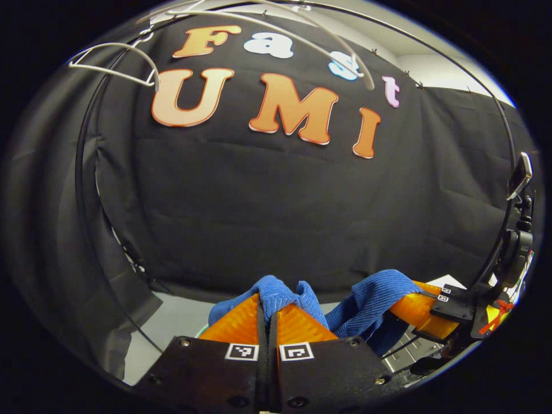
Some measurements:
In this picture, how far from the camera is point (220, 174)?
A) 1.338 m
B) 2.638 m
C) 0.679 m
C
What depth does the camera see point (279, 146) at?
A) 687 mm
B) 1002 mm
A
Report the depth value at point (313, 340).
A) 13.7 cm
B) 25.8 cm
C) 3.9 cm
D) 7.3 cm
D
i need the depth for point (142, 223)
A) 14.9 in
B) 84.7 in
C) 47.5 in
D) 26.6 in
D
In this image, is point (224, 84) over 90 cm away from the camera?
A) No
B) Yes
A
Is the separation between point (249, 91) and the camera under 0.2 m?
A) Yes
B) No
B
